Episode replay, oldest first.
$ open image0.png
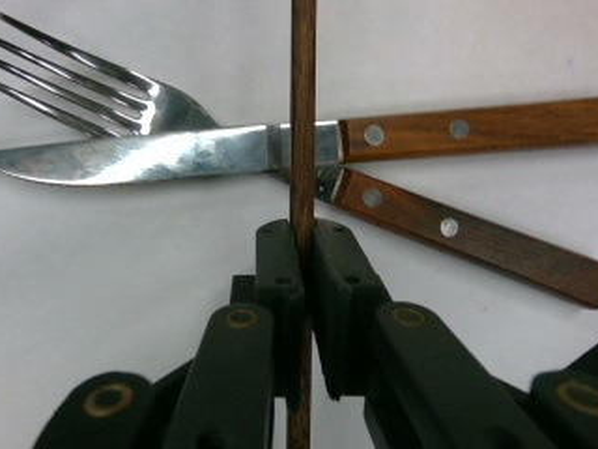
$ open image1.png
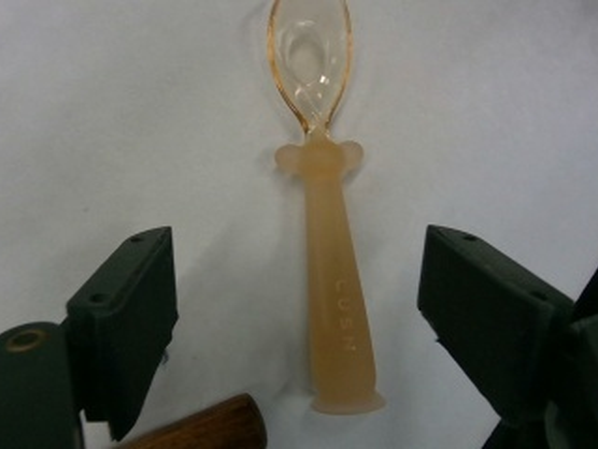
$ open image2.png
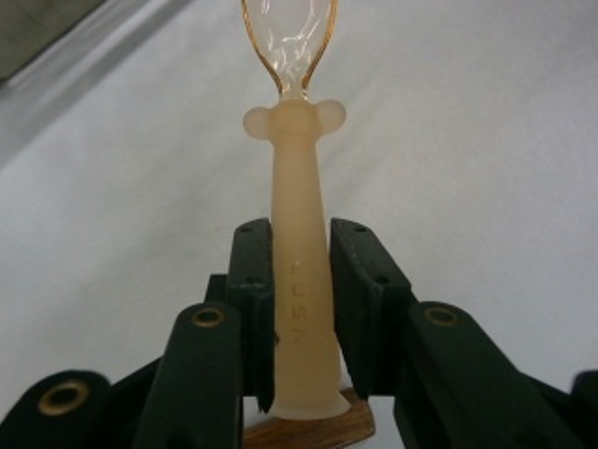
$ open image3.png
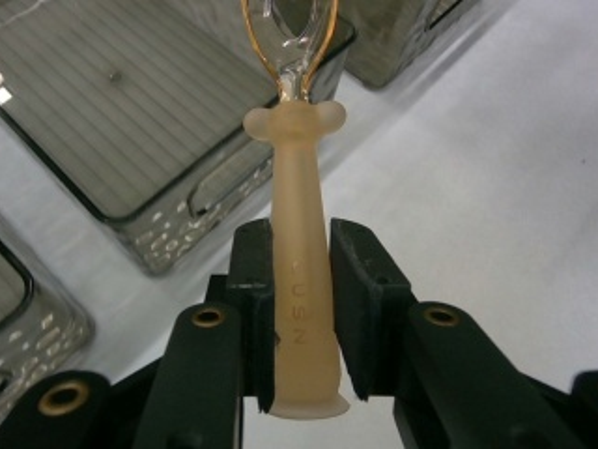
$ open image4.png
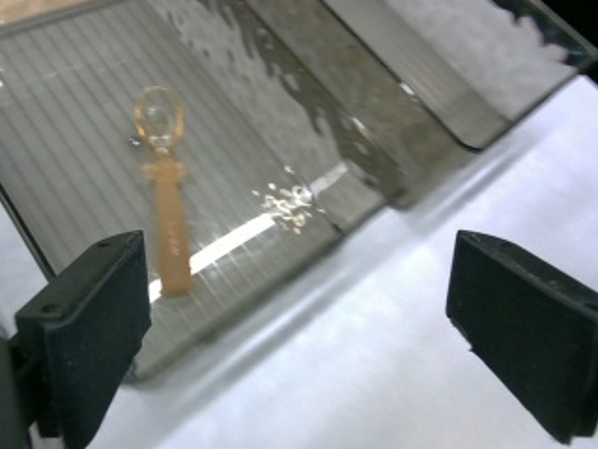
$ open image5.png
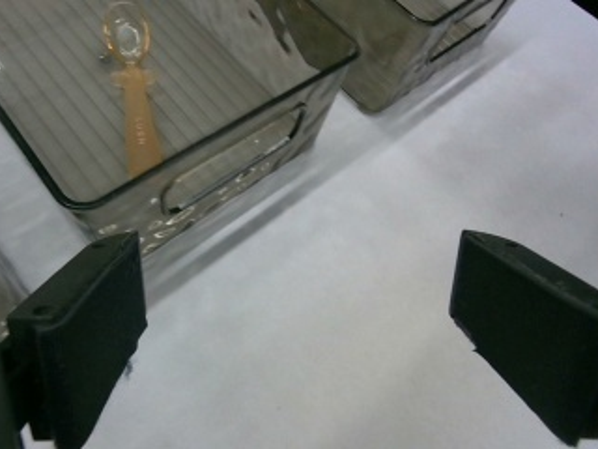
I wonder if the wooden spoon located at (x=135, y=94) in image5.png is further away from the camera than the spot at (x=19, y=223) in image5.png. Yes.
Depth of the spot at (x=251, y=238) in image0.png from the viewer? 133 mm.
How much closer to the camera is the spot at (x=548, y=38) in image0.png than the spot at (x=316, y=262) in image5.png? 84 mm.
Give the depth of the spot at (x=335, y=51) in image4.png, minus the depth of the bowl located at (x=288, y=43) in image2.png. 149 mm.
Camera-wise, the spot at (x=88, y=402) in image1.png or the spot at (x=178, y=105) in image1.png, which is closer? The spot at (x=88, y=402) in image1.png.
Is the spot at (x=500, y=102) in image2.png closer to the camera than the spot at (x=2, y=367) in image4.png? No.
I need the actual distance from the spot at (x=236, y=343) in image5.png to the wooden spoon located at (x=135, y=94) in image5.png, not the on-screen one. 156 mm.
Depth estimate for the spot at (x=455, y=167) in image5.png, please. 285 mm.
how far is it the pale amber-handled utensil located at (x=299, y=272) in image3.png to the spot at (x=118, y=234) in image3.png 103 mm.
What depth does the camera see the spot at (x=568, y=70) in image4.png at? 301 mm.
